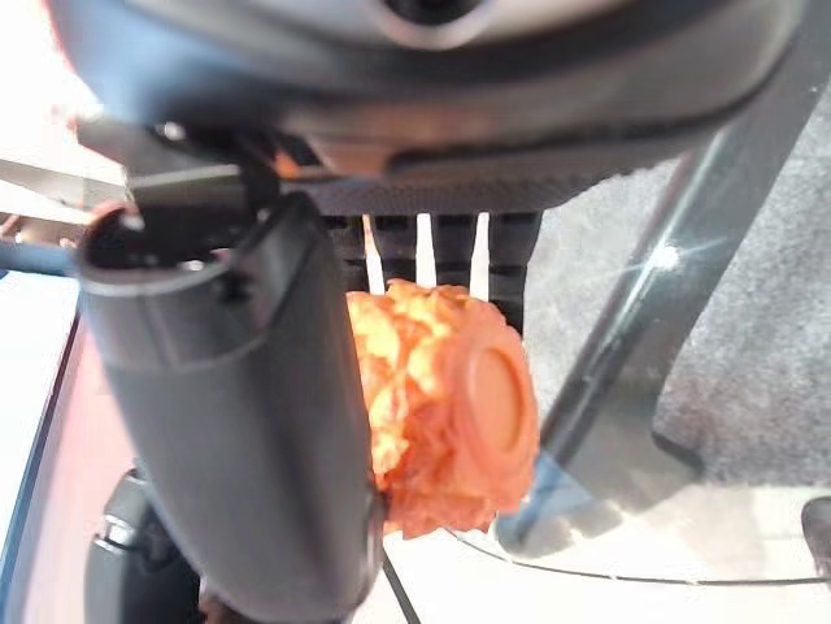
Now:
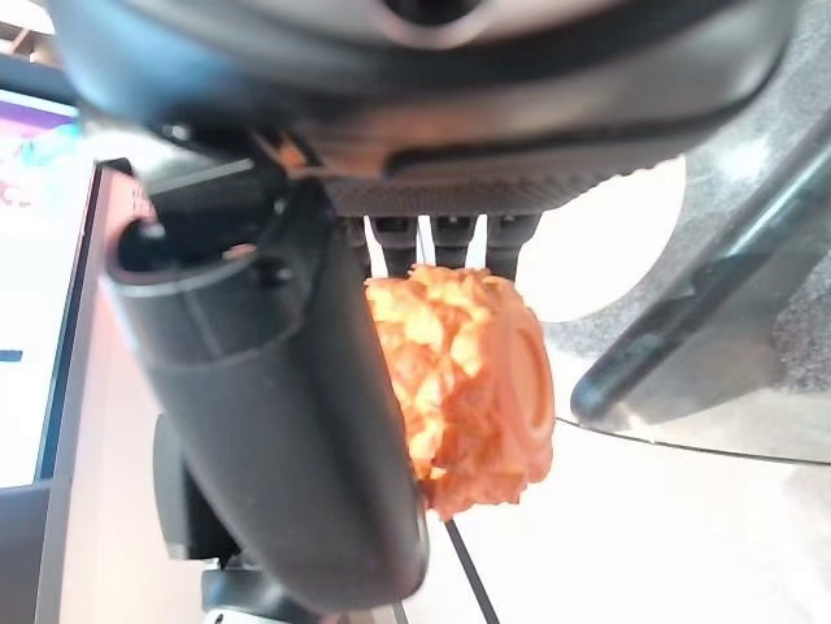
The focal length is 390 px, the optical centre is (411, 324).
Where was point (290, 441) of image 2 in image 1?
on the gripper
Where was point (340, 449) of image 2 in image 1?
on the gripper
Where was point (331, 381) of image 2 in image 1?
on the gripper
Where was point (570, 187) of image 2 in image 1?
on the gripper
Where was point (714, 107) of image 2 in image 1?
on the gripper
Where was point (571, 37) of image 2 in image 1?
on the gripper
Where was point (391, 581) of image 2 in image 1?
on the gripper
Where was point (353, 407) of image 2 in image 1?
on the gripper
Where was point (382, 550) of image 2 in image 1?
on the gripper
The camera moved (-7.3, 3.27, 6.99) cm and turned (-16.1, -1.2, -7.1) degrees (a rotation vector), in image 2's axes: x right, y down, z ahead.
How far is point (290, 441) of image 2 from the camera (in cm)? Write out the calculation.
In image 1: it moves with the camera, so can't triangulate
Estimated depth ≈ 5.6 cm
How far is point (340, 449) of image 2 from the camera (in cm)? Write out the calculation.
In image 1: it moves with the camera, so can't triangulate
Estimated depth ≈ 6.0 cm
